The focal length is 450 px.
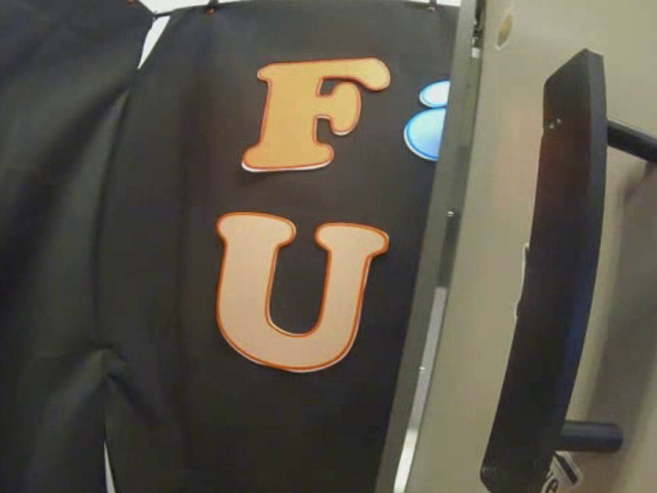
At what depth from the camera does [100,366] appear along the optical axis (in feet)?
2.281

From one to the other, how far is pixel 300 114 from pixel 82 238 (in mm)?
486

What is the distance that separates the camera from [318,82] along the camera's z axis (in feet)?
2.850

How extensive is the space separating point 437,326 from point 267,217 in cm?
52.8

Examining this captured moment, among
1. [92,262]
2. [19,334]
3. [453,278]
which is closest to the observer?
[453,278]

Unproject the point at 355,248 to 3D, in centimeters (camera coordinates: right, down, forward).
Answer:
(4.6, 0.3, 76.1)

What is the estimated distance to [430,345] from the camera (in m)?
0.329

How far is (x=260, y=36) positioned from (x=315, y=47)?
14.5 cm

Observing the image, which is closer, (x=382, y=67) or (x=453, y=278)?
(x=453, y=278)

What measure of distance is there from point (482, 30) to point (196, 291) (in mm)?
681

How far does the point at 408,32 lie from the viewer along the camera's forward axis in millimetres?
904

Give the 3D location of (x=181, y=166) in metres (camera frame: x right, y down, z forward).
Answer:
(-0.300, -0.197, 0.857)

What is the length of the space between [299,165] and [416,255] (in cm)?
29.2

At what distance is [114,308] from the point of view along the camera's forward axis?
2.406 feet

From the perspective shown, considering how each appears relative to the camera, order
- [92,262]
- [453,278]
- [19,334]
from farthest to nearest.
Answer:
[92,262]
[19,334]
[453,278]

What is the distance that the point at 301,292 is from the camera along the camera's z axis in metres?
0.767

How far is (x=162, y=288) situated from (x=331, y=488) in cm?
54.3

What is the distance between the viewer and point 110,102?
2.530 ft

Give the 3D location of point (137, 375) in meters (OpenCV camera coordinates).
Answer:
(-0.371, 0.261, 0.746)

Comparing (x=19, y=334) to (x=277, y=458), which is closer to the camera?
(x=19, y=334)

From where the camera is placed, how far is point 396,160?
0.794 meters

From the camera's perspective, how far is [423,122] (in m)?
0.809
